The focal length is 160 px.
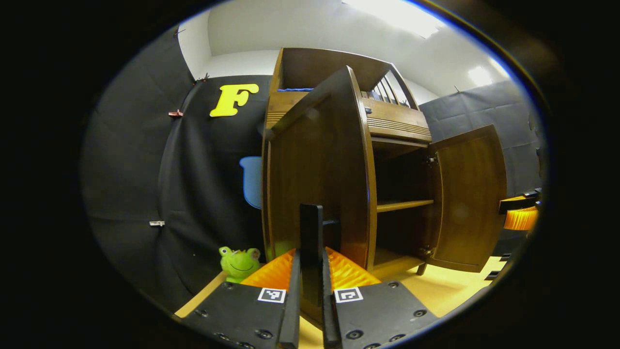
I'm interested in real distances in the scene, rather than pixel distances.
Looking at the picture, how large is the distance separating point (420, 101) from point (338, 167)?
95.28 inches

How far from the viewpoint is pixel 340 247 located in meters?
0.149

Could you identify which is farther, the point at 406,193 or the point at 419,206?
the point at 406,193

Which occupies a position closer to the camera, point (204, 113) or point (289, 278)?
point (289, 278)

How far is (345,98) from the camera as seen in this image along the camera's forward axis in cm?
15.5

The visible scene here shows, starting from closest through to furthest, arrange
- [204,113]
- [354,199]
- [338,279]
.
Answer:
[338,279] → [354,199] → [204,113]

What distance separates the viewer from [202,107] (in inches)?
29.09

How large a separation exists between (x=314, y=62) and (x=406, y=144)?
672 mm

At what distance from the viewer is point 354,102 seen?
0.145m

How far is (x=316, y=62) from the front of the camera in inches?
24.42

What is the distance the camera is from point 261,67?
972 millimetres

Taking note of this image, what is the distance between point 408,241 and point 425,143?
476 millimetres

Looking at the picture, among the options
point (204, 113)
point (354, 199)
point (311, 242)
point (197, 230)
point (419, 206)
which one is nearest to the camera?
point (311, 242)

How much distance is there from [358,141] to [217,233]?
859 millimetres

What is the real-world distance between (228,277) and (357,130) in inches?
24.16

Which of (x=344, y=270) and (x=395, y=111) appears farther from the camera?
(x=395, y=111)

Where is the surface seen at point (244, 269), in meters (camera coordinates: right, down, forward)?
(-0.210, 0.355, 0.400)

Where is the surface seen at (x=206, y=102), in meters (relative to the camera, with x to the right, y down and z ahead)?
(-0.666, -0.551, 0.752)

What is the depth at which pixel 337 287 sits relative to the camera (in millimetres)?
67

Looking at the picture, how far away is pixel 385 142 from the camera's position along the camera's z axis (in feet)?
1.390

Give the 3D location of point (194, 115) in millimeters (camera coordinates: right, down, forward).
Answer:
(-707, -433, 717)

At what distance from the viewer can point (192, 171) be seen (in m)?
0.682

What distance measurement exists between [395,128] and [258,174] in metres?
0.680
